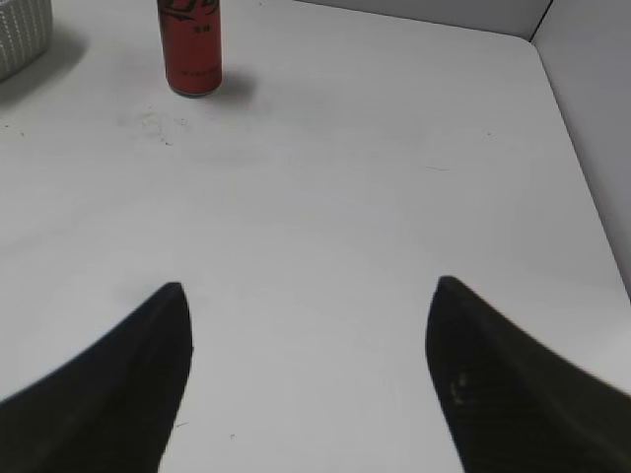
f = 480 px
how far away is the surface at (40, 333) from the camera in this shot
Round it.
32 centimetres
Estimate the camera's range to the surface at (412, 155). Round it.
47 centimetres
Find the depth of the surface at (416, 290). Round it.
38 centimetres
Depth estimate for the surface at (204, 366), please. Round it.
32 centimetres
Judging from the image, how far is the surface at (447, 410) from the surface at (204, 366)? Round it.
24 centimetres
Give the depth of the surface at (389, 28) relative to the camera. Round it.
61 centimetres
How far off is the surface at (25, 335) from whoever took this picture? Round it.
32 centimetres
